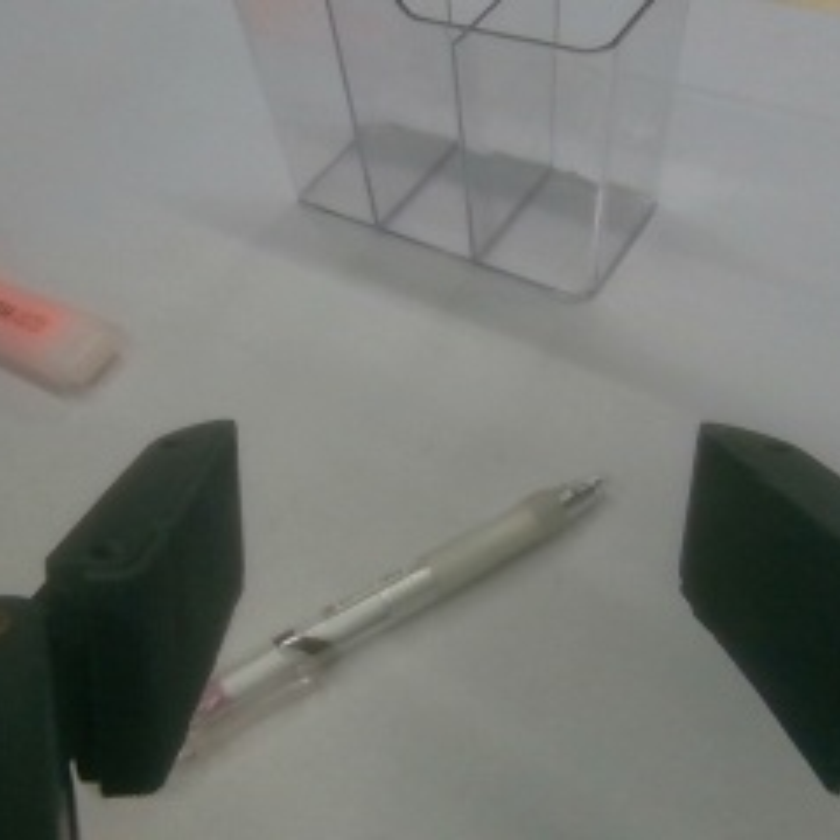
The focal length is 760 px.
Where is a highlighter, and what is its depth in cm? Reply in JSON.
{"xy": [54, 341], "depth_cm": 25.8}
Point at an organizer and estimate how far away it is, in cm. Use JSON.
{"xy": [470, 113], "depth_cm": 21.6}
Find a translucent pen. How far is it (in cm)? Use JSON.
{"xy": [267, 677], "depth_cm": 19.1}
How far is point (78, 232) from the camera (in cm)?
31.1
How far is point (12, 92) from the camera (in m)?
0.39
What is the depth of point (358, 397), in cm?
24.1
